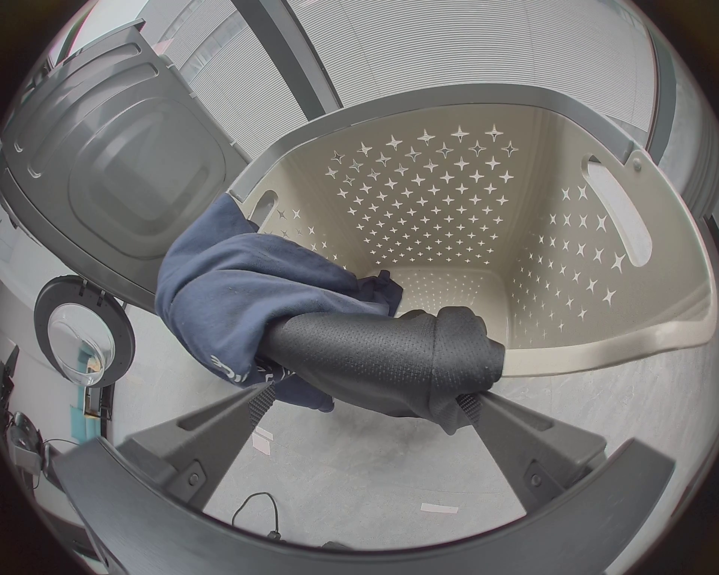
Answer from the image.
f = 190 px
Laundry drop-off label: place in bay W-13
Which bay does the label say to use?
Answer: The label says to use bay W-13.
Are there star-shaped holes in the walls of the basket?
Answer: Yes, the basket's walls have star-shaped holes in them.
Need to know how much deeper pixel (446, 224) is than pixel (478, 203). Measure in m.
Answer: 0.058 m
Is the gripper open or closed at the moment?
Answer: The gripper is partly open, with its jaws apart on either side of the fabric.
How far back from the lens is the navy garment located at (240, 291), in m?
Answer: 0.106 m
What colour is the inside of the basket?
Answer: The inside of the basket is beige.
In this picture, how far from the camera is the black garment located at (390, 359), in m?
Answer: 0.074 m
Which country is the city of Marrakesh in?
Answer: Morocco
